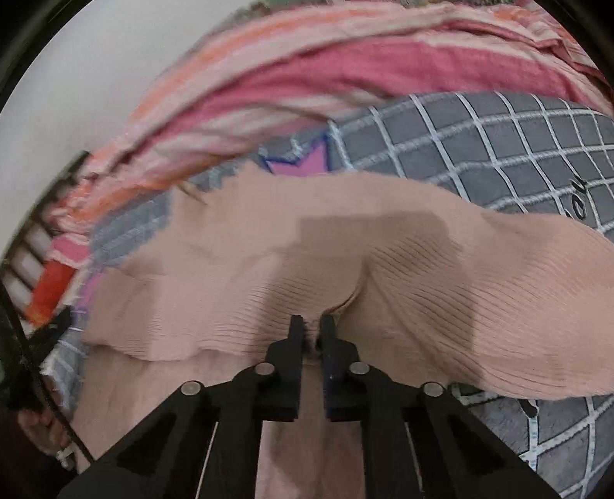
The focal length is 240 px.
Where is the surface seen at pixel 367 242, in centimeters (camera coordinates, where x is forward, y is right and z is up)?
(15.2, 4.0, 0.5)

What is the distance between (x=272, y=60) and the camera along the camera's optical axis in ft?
0.642

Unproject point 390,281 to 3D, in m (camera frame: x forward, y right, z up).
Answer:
(0.127, 0.047, -0.017)

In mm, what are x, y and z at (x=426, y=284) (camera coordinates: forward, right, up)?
(115, 63, -18)

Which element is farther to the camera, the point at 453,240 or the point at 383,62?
the point at 383,62

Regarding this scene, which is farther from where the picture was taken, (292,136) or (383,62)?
(292,136)

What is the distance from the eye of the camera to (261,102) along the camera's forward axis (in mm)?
229

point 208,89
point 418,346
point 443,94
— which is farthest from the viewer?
point 208,89

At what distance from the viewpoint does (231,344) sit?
0.432 ft

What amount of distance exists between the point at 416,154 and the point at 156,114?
0.346 m

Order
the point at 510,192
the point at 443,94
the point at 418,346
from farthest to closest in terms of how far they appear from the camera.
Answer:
the point at 443,94 > the point at 510,192 > the point at 418,346

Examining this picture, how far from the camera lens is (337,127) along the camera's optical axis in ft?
0.677

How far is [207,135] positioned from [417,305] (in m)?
0.305

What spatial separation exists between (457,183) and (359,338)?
134 millimetres

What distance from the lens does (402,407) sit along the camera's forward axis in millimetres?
61

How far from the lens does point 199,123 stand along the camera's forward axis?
261 mm

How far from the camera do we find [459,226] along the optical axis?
129mm

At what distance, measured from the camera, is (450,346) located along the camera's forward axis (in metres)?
0.089

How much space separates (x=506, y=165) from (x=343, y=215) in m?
0.144

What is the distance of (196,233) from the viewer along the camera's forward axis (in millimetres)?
244

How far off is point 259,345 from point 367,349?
0.060 metres

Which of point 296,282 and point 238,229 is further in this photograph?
point 238,229

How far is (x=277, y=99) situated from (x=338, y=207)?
5.87 inches
